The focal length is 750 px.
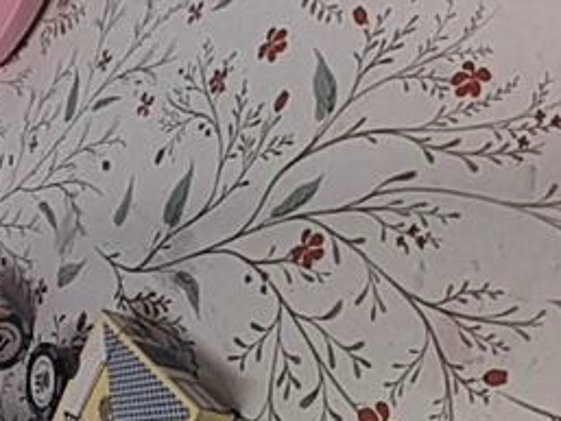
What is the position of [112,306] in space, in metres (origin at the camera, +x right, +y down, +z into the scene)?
(-0.085, 0.048, 0.369)

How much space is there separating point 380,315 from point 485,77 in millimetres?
89

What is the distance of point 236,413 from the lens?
292 mm

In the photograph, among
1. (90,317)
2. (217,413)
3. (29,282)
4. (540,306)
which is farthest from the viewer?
(29,282)

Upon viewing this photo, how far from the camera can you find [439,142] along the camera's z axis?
24.9cm

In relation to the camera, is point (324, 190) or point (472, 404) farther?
point (324, 190)

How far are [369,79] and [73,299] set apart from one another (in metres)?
0.215

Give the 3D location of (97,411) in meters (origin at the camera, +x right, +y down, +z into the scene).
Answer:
(-0.083, 0.089, 0.319)

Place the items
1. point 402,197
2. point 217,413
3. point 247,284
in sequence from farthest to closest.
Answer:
point 247,284
point 217,413
point 402,197

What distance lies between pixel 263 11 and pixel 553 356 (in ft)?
0.665

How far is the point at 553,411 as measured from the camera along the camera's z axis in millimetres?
202

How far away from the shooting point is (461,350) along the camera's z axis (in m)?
0.228

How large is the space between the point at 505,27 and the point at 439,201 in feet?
0.209

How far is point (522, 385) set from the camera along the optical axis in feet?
0.690

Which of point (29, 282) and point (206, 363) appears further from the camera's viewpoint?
point (29, 282)

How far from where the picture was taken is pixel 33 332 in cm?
42.6

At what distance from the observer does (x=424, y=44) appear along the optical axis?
26.2 centimetres

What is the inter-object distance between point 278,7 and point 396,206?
0.118 meters

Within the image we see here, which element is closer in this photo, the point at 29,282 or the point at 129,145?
the point at 129,145

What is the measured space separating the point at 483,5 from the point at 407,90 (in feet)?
0.136

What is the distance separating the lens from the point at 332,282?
0.888 ft

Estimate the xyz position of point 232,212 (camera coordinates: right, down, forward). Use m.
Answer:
(-0.020, 0.001, 0.317)

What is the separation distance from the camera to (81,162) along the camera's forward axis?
41.9 cm
